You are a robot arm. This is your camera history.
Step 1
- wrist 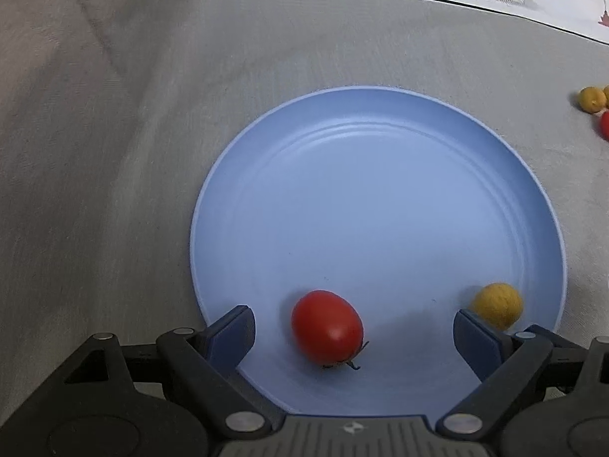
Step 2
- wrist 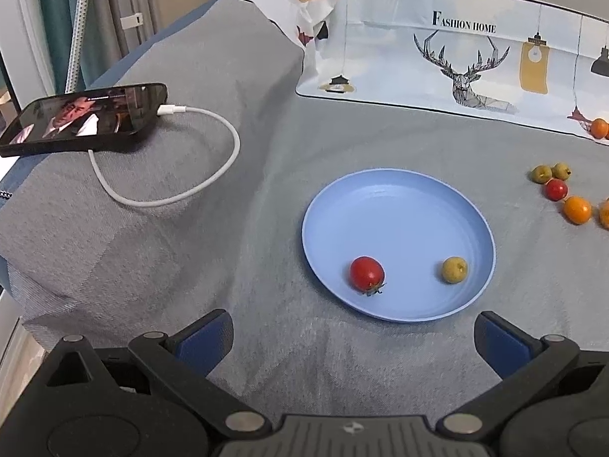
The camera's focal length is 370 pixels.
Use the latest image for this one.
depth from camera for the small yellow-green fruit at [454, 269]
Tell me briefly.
I'd estimate 0.344 m.
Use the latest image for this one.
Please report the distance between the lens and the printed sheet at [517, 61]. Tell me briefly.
Roughly 0.634 m.
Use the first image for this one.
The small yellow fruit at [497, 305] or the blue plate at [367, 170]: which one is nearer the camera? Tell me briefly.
That would be the small yellow fruit.
